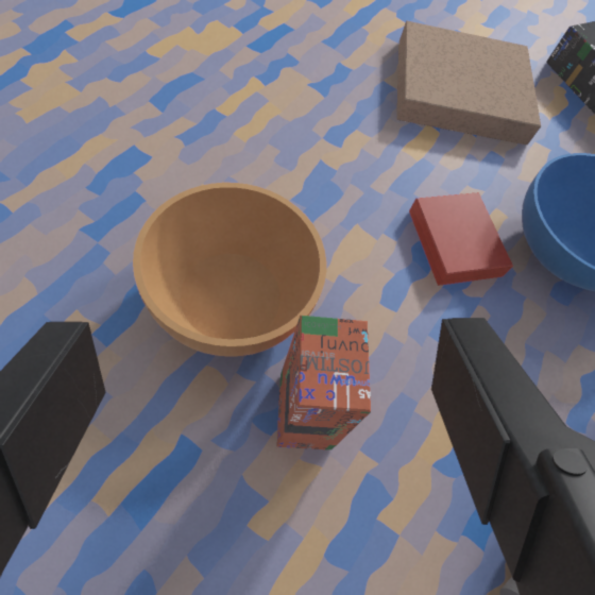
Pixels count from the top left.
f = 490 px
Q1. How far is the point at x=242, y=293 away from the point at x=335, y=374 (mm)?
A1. 115

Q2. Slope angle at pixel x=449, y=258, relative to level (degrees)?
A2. 0

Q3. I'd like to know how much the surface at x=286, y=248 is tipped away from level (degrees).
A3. 64

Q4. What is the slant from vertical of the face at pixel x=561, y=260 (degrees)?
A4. 7

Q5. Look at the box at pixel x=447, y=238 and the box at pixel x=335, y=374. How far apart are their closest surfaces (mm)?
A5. 99

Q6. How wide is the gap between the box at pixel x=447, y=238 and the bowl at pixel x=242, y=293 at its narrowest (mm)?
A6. 88

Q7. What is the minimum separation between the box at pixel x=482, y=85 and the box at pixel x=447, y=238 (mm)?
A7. 74

